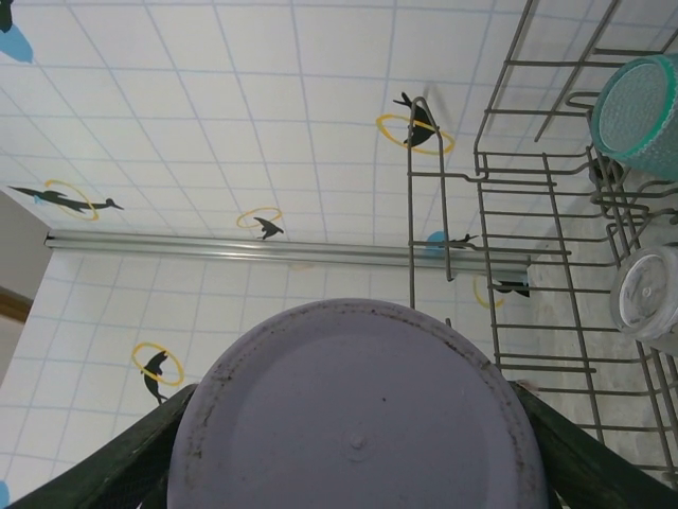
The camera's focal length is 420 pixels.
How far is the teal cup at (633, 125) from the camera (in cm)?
22.7
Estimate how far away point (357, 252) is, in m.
0.801
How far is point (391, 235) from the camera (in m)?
0.762
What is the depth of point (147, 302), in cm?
80.3
